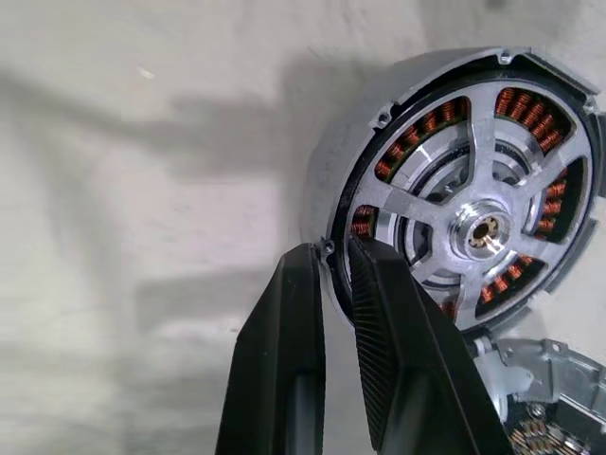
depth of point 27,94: 0.090 m
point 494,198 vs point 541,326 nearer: Point 494,198
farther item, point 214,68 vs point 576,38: Point 576,38
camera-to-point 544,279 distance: 0.130 m
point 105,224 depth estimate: 0.103 m
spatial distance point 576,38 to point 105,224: 0.198 m
